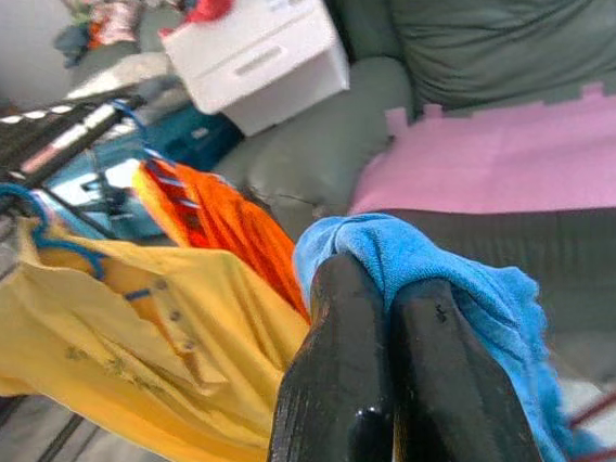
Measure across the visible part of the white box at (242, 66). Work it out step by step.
Real size ≈ 35.2 cm
Edge pixels: (189, 93), (332, 22)
Size in pixels = sqrt((332 - 189)^2 + (93 - 22)^2) = 160 px
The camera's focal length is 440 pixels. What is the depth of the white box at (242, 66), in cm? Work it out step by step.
Depth = focal length * real size / size in pixels = 440 * 35.2 / 160 = 96.8 cm
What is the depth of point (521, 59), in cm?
98.4
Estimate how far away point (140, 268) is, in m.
0.52
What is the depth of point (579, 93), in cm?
88.9
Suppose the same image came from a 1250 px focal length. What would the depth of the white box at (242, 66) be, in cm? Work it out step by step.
Depth = focal length * real size / size in pixels = 1250 * 35.2 / 160 = 275.0 cm
